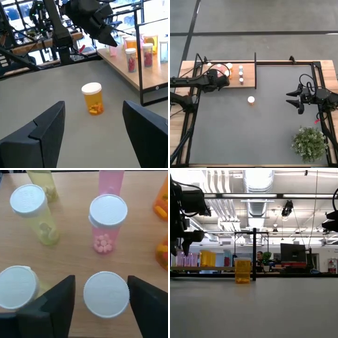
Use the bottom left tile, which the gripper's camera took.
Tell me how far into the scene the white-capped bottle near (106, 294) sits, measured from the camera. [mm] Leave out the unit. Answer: 87
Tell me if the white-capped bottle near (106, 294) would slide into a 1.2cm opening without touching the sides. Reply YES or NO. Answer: NO
